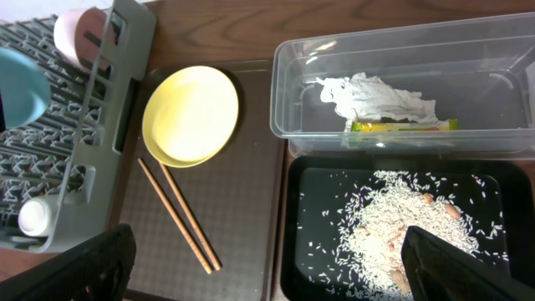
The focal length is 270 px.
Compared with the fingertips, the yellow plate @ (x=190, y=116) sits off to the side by 13.6 centimeters left.
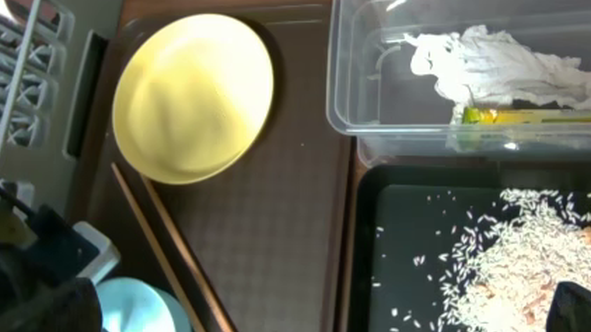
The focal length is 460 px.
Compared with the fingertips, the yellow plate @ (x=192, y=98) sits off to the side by 13.6 centimeters left.
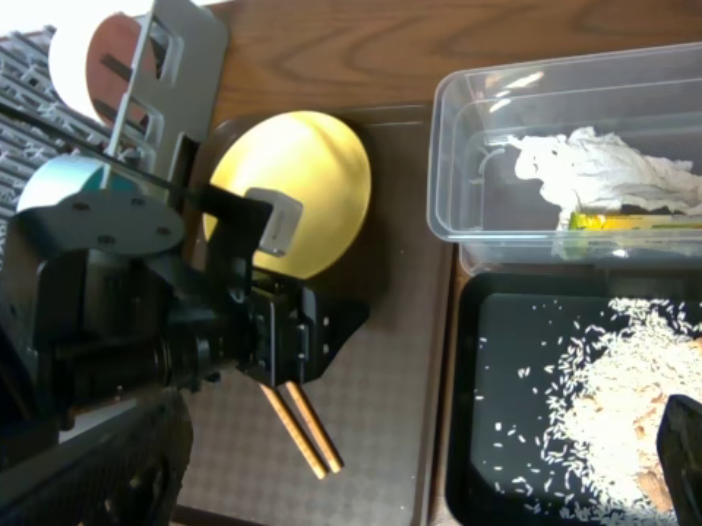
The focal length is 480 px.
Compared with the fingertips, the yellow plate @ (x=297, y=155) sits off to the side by 12.9 centimeters left.
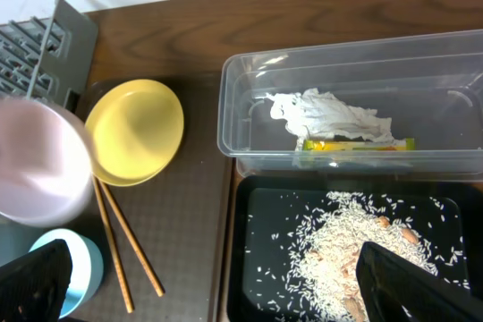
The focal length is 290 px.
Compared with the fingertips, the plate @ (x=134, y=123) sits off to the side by 13.1 centimeters left.
